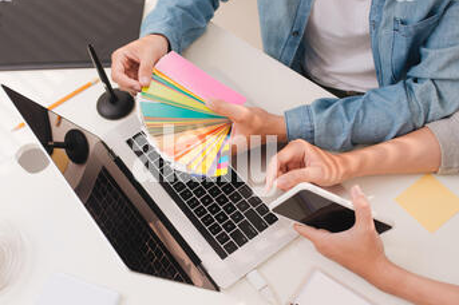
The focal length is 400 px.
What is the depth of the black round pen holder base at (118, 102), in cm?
92.0
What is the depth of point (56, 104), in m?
0.957
